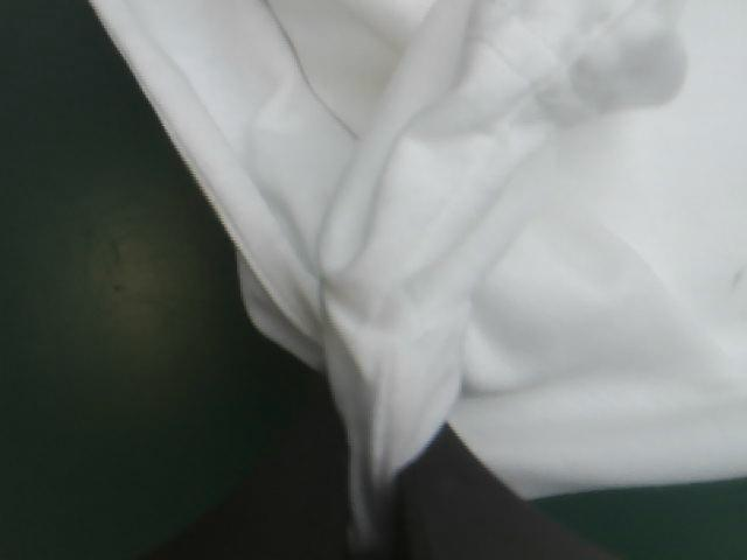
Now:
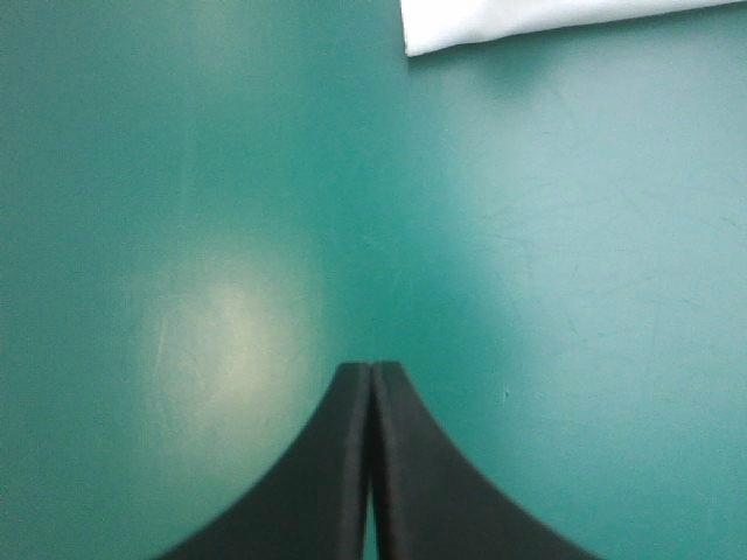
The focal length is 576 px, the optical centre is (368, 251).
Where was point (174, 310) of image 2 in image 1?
out of view
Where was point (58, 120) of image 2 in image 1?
out of view
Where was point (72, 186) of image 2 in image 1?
out of view
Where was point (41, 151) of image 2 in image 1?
out of view
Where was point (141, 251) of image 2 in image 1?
out of view
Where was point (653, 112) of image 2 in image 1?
out of view
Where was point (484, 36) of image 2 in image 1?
out of view
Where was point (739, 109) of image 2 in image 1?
out of view
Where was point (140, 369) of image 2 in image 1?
out of view
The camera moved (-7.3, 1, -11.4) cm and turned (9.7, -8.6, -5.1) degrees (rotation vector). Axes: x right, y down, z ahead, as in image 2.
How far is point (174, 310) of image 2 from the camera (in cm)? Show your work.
Match in image 1: out of view, so can't triangulate
Estimated depth ≈ 32.4 cm
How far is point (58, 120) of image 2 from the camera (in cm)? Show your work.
Match in image 1: out of view, so can't triangulate
Estimated depth ≈ 33.9 cm
